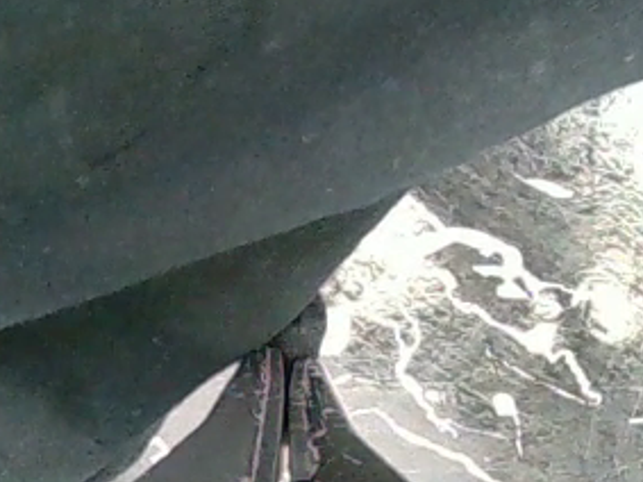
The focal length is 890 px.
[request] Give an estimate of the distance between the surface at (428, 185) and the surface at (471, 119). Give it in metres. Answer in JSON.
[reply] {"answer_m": 0.041}
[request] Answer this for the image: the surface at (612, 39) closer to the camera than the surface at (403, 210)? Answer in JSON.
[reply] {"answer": true}
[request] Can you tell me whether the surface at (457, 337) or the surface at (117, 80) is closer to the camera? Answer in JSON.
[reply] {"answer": "surface at (117, 80)"}
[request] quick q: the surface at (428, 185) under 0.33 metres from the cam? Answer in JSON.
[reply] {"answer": true}
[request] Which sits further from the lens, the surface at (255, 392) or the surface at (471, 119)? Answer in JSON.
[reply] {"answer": "surface at (471, 119)"}
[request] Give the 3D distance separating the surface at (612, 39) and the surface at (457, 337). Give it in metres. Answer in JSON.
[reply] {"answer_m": 0.086}
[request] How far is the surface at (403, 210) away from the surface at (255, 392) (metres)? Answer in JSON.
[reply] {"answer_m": 0.090}
